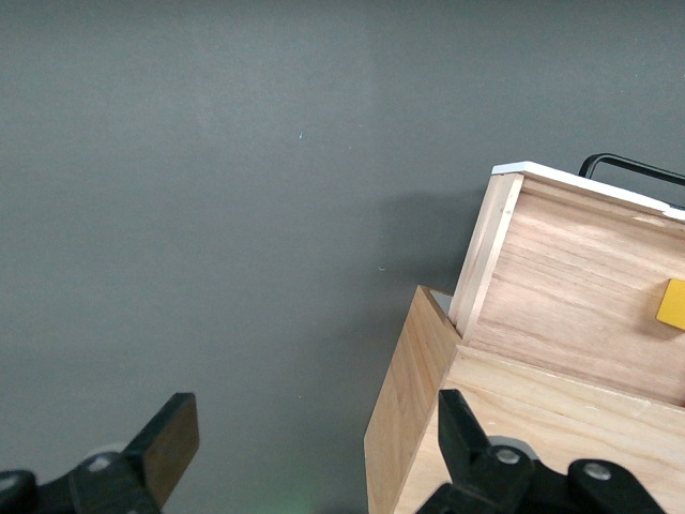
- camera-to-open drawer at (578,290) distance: 44.7 centimeters
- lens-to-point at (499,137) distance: 53.1 centimeters
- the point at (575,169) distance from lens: 54.0 centimeters
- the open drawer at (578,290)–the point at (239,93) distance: 46.2 centimeters
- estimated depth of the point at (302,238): 56.2 centimeters
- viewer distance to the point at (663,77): 51.4 centimeters
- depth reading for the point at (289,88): 51.8 centimeters
